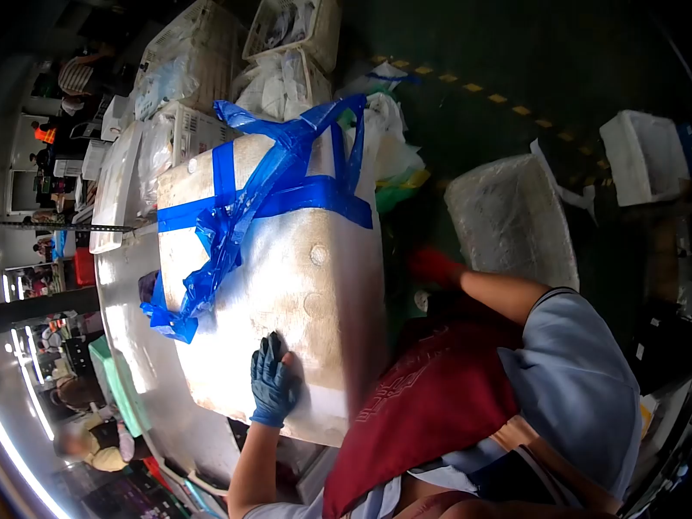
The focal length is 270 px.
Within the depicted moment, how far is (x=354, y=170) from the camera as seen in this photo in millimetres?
414

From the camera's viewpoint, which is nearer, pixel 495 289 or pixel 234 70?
pixel 495 289

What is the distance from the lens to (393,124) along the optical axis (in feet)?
3.519

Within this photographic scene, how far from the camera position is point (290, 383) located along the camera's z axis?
404mm

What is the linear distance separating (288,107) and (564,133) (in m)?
1.402

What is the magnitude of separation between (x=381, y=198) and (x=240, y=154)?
722 mm

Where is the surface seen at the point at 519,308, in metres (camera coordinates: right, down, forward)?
(0.260, 0.074, 0.330)

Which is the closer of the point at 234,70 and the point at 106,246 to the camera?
the point at 106,246

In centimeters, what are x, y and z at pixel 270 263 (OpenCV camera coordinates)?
(-11.9, 0.6, 40.7)

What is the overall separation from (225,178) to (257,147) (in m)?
0.084

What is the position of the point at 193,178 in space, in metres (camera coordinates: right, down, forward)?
(-0.301, -0.160, 0.444)

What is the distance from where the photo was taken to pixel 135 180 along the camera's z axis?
82.3cm

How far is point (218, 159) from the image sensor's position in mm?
421

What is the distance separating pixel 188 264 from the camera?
1.569ft

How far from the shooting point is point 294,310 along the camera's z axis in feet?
1.316

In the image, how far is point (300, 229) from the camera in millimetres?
382

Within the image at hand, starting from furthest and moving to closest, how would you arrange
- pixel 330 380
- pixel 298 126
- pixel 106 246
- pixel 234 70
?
pixel 234 70 > pixel 106 246 > pixel 330 380 > pixel 298 126

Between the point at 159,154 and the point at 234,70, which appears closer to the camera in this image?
the point at 159,154

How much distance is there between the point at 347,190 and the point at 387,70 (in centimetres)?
122.9

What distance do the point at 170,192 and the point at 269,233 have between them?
0.971 ft

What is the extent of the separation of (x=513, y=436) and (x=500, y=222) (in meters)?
1.144

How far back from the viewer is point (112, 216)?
74.7 centimetres

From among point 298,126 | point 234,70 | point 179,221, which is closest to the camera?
point 298,126
